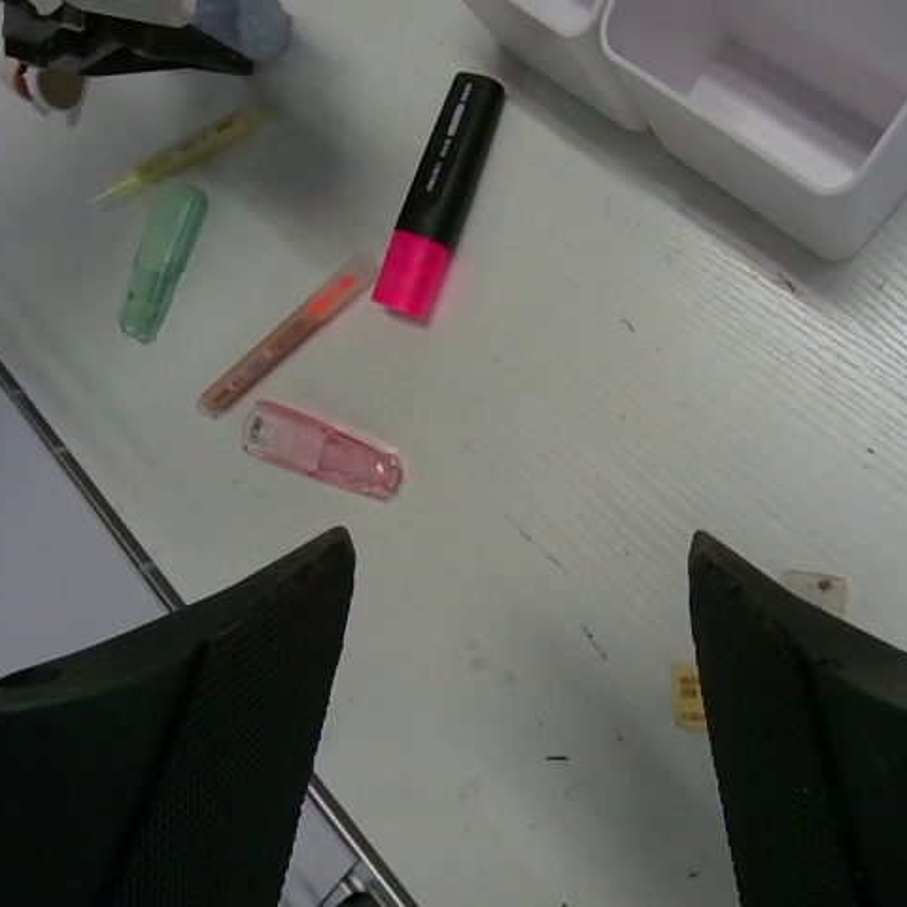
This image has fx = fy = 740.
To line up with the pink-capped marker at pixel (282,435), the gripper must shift left.
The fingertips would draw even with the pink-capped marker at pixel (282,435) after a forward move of 6 inches.
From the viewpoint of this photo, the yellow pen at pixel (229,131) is 14 inches away.
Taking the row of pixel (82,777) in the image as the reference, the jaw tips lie above it.
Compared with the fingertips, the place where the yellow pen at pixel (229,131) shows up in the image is higher.
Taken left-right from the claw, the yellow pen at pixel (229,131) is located 6 inches to the left.
